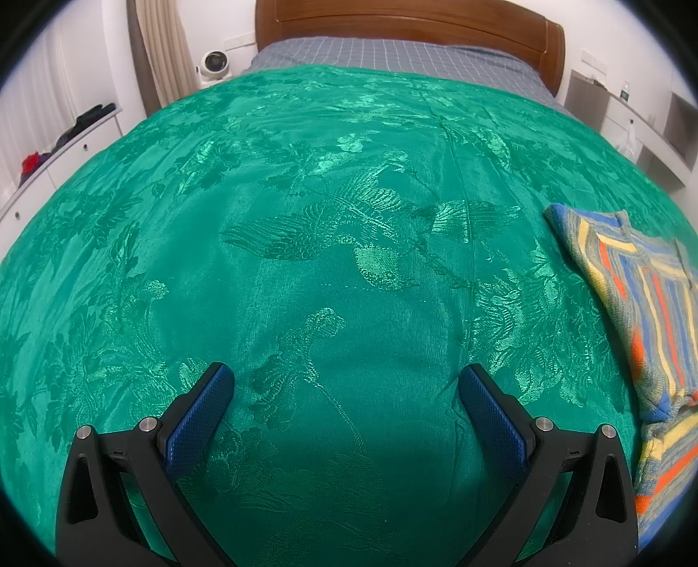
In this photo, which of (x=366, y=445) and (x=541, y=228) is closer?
(x=366, y=445)

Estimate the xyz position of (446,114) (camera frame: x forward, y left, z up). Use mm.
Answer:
(269, -126, 224)

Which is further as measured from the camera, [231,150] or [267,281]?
[231,150]

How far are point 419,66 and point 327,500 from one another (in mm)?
1186

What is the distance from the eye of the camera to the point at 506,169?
7.14 inches

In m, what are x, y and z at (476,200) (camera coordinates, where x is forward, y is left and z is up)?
(0.148, -0.082, 0.057)

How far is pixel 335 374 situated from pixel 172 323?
0.074 meters

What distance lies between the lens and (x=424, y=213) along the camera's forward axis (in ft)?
0.449

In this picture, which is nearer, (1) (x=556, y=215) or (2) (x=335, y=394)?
(2) (x=335, y=394)

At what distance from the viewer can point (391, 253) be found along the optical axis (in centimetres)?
11.9

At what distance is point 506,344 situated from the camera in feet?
0.302

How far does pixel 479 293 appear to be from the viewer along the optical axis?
0.106m

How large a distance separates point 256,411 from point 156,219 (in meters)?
0.144

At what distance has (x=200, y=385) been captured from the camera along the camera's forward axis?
0.075m

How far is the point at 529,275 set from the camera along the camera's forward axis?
0.370ft

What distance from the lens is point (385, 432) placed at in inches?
2.98

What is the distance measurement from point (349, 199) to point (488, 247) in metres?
0.079
